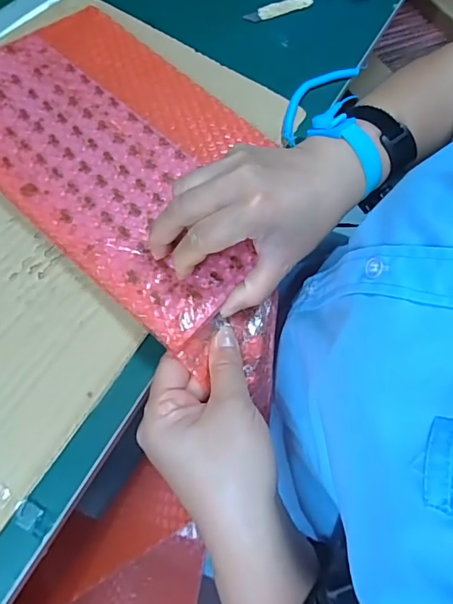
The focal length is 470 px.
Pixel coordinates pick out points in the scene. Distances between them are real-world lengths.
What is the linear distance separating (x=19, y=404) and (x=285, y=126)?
30.3 centimetres

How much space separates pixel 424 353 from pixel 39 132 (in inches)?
12.96

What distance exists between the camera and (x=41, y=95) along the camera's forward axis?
384mm

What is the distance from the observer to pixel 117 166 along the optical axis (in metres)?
0.363

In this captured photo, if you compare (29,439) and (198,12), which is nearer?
(29,439)

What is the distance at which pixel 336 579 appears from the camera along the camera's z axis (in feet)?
0.890

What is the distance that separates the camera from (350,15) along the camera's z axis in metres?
0.484

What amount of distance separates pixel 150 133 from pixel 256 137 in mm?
92

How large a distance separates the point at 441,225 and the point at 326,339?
0.092m

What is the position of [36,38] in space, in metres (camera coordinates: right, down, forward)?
(-0.176, -0.248, 0.405)

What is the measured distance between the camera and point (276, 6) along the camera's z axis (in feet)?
1.540

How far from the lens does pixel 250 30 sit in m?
0.457

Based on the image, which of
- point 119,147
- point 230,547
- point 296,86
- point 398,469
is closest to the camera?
point 398,469

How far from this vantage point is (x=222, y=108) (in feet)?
1.287

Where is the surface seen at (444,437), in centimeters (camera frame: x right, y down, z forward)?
(8.7, 5.0, 19.3)

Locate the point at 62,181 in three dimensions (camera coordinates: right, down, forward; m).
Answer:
(-0.123, -0.097, 0.355)

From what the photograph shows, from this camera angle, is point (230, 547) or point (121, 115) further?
point (121, 115)

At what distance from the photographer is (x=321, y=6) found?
1.579ft

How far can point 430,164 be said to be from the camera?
0.261 meters

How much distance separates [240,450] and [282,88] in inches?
12.88

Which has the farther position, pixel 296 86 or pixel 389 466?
pixel 296 86

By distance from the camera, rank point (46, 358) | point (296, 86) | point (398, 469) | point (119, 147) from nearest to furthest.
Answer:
point (398, 469) → point (46, 358) → point (119, 147) → point (296, 86)

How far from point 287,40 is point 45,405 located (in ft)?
1.351
